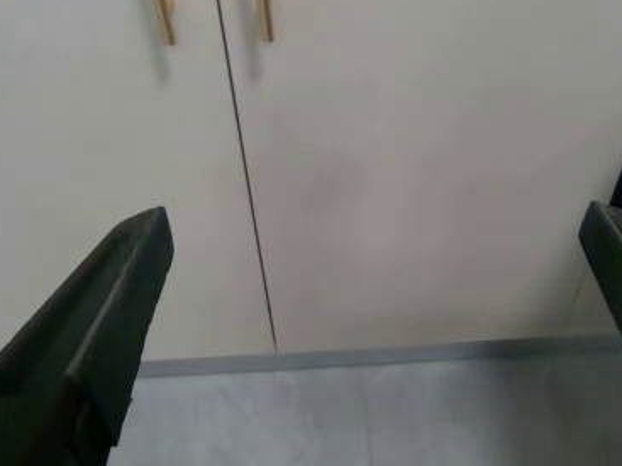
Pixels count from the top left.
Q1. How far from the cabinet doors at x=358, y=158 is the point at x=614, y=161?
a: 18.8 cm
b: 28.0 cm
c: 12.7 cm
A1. b

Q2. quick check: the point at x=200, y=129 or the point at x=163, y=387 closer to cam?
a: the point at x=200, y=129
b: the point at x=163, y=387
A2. a

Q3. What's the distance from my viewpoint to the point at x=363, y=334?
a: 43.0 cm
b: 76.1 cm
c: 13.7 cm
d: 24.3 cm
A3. b

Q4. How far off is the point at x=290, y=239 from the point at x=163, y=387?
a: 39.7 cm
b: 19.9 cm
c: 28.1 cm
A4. a

